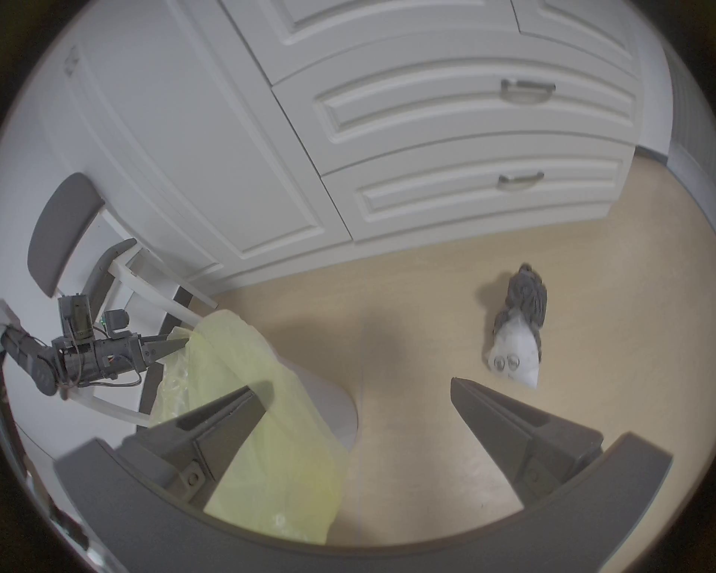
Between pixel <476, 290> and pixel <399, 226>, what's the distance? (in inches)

8.8in or so.

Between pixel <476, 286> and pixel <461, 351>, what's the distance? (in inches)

5.9in or so.

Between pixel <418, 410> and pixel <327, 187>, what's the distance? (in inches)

17.8in or so.

